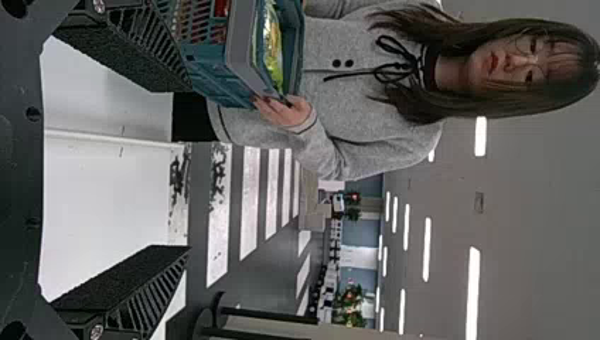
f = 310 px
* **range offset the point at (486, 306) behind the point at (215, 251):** 0.82 m
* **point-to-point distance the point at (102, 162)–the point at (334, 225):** 15.04 m
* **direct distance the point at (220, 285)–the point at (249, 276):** 0.86 m
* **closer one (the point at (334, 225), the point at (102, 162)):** the point at (102, 162)
